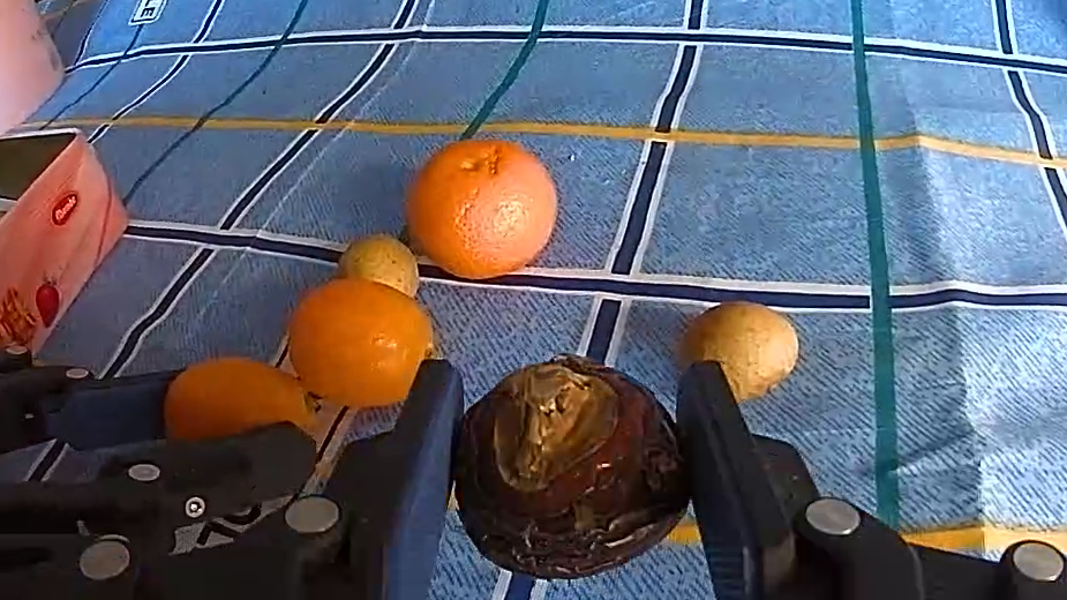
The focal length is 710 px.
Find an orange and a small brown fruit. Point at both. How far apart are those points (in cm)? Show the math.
Orange: at (482, 201), depth ≈ 20.5 cm
Small brown fruit: at (751, 342), depth ≈ 16.1 cm
Gap in the image plane ≈ 7.5 cm
Depth gap = 20.5 - 16.1 = 4.4 cm
Straight-line distance = √(gap in the image plane² + depth gap²) = √(7.5² + 4.4²) = 8.7 cm
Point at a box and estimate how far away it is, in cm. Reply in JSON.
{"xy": [66, 217], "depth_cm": 23.2}
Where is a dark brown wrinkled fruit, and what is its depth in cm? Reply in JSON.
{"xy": [571, 478], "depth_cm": 9.4}
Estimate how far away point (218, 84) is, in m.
0.365
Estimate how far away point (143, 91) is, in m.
0.380
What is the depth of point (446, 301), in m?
0.213
